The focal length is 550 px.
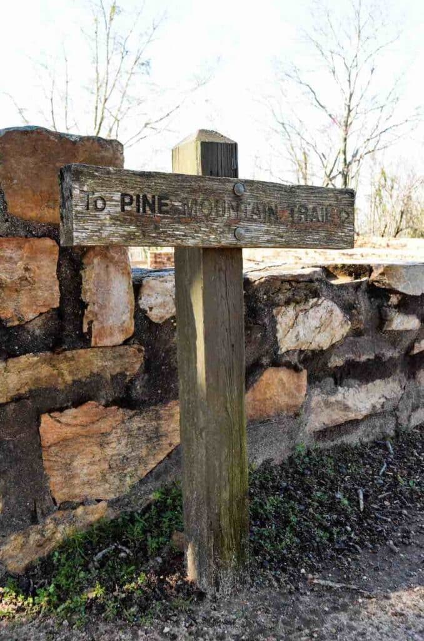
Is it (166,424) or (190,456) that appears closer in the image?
(190,456)

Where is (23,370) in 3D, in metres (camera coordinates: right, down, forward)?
(-0.58, 0.15, 1.68)

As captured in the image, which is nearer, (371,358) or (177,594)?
(177,594)

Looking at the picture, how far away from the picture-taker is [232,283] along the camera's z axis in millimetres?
1603

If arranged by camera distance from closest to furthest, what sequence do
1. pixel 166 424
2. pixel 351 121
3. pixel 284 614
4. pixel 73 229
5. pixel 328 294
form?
pixel 73 229 → pixel 284 614 → pixel 166 424 → pixel 328 294 → pixel 351 121

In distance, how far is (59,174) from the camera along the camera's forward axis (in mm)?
1299

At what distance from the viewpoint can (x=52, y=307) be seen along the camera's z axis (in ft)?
5.65

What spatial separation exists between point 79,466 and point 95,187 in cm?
98

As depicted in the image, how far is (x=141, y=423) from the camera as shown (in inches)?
75.8

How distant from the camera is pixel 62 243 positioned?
4.28 ft

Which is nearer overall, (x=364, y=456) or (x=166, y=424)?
(x=166, y=424)

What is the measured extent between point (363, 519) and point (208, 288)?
1151mm

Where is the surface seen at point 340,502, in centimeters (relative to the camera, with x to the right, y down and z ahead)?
(50, 71, 212)

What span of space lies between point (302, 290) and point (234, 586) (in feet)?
3.70

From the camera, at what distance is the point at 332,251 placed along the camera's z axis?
12.5 ft

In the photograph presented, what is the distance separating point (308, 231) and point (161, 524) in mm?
1109

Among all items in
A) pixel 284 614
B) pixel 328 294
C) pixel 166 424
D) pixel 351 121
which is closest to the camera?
pixel 284 614

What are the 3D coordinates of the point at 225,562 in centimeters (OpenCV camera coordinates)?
(4, 75, 169)

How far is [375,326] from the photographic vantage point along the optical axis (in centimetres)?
252

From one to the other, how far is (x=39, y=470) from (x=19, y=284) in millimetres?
597

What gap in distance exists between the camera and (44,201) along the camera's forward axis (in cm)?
167

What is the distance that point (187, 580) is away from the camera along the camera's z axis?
1705 millimetres

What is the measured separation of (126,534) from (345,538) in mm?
778
